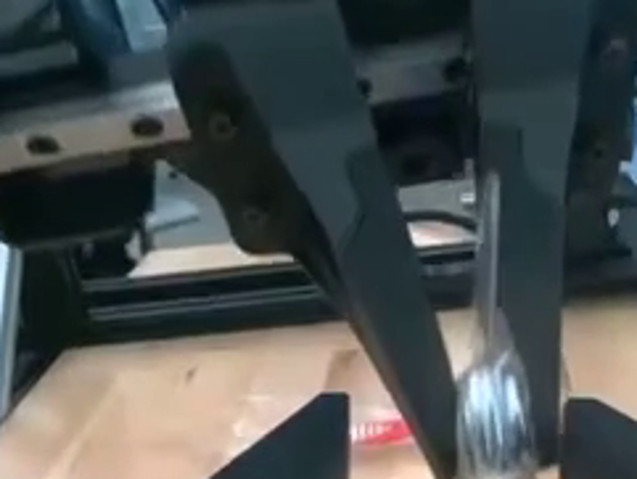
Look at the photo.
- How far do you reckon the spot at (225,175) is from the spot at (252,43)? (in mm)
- 27 mm
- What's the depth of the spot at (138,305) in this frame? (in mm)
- 614 mm
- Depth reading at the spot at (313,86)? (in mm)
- 142 mm
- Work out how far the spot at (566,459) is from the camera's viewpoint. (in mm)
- 100 mm
